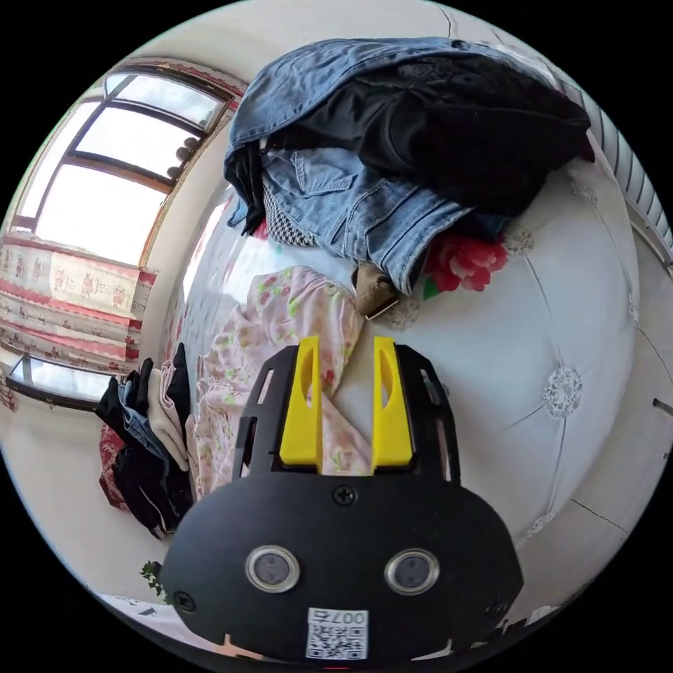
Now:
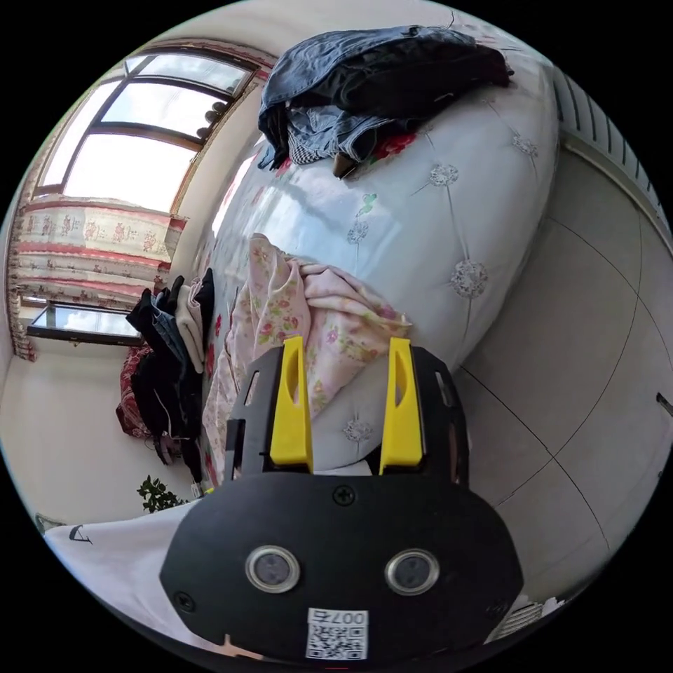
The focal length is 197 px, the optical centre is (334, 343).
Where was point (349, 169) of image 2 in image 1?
[386, 304]
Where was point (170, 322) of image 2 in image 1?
[144, 426]
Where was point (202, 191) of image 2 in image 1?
[172, 241]
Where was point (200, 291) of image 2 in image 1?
[173, 382]
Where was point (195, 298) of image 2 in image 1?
[168, 394]
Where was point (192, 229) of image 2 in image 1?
[162, 284]
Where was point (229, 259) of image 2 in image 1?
[201, 350]
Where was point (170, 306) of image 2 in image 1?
[141, 406]
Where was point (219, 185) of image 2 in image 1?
[189, 235]
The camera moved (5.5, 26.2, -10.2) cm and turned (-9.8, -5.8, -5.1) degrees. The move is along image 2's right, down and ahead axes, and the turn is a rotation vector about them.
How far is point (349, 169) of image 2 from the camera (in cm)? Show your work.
In image 1: (386, 304)
Lens distortion: too large to triangulate
Depth by eye ≈ 29.0 cm
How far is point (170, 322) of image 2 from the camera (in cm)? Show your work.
In image 1: (144, 426)
Lens distortion: too large to triangulate
Depth by eye ≈ 75.7 cm
